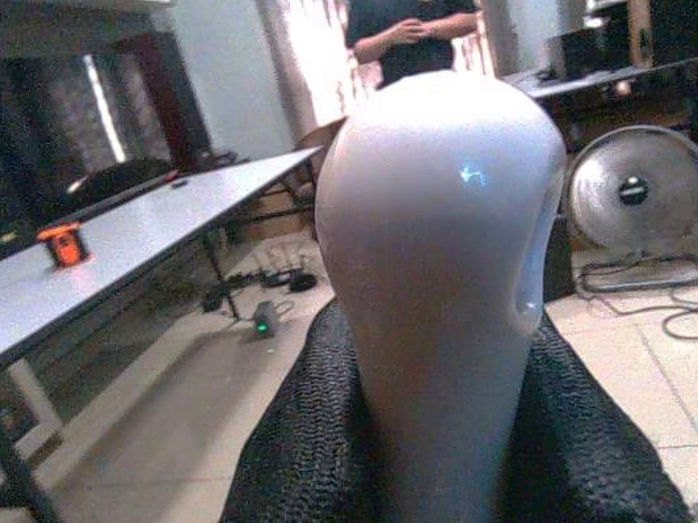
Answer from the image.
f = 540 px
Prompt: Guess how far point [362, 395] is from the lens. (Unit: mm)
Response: 65 mm

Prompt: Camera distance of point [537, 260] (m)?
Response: 0.061 m

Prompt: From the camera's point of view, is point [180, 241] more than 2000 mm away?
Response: no

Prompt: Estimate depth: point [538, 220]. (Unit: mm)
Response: 61 mm

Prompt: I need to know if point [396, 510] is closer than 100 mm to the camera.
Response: yes

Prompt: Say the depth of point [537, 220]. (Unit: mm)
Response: 61 mm

